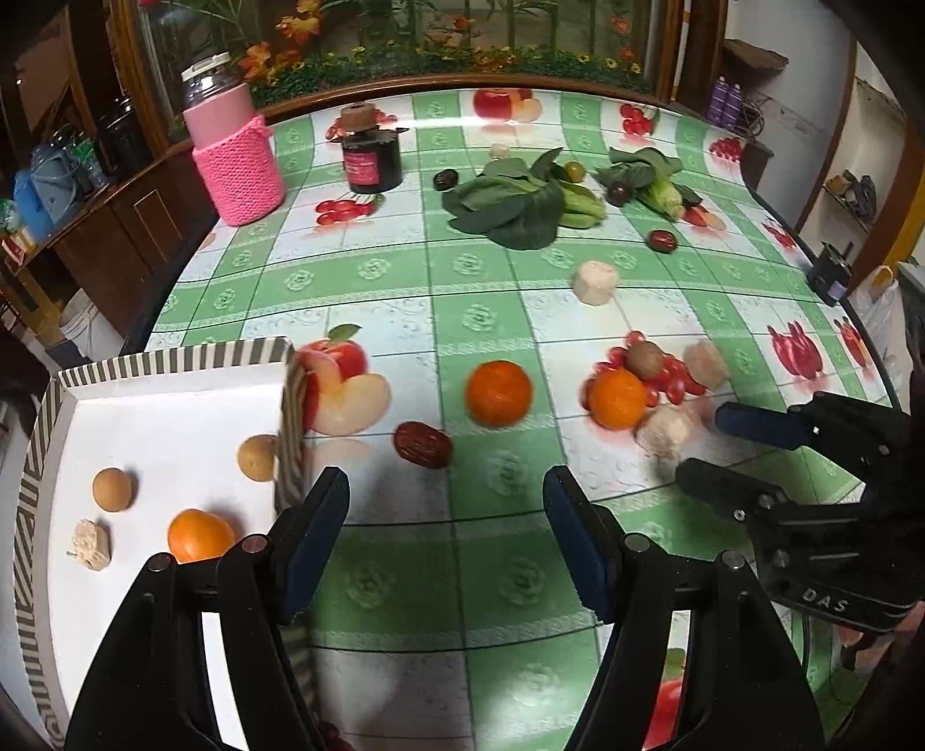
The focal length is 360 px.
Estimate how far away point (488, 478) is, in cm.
16.3
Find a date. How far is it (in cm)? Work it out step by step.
Pixel: (422, 443)
Edge pixels: (393, 432), (451, 456)
Apparent span = √((451 - 393)² + (456 - 432)²) = 63 px
Physical span ≈ 2.9 cm
Distance from the camera = focal length × physical span / apparent span = 360 × 2.9 / 63 = 16.6 cm
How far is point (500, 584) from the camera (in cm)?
13.5
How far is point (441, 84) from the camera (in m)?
0.79
